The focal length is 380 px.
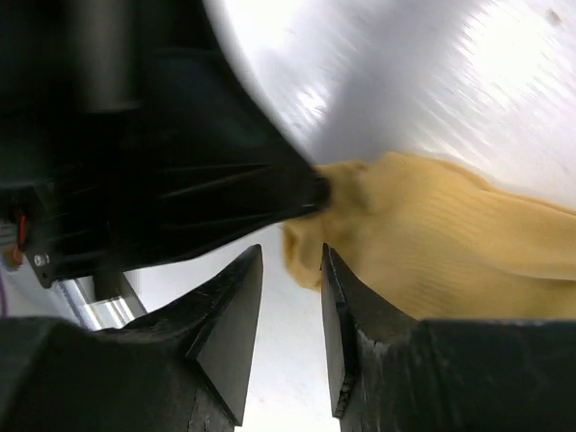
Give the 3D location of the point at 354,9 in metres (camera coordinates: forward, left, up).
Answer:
(0.164, -0.030, 0.092)

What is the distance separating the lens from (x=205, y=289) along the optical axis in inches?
3.97

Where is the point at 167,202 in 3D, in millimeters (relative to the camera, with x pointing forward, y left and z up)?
(110, 34, 4)

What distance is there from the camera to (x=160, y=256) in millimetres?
115

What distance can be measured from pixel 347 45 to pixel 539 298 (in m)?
0.131

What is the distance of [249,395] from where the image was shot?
0.769 ft

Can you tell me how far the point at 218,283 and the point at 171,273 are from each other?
0.551 ft

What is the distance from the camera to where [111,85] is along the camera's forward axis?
81mm

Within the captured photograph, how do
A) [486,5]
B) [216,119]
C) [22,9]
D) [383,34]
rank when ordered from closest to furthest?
[22,9] → [216,119] → [486,5] → [383,34]

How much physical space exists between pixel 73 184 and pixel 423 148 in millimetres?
128

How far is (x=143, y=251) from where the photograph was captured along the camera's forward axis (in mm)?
110

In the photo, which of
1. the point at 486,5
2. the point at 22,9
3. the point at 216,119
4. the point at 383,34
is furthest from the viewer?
the point at 383,34

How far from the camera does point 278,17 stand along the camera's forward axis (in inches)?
7.37

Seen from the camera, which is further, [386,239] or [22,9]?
[386,239]

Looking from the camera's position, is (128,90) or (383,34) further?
(383,34)

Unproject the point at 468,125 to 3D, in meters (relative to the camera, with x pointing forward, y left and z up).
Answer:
(0.145, -0.071, 0.035)

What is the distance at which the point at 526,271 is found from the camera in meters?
0.134

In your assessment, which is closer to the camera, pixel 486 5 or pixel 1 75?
pixel 1 75

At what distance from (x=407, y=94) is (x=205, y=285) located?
0.114 meters

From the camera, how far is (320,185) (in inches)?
6.18

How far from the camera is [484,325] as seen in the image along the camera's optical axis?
33 millimetres

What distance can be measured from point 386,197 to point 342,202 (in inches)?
0.82
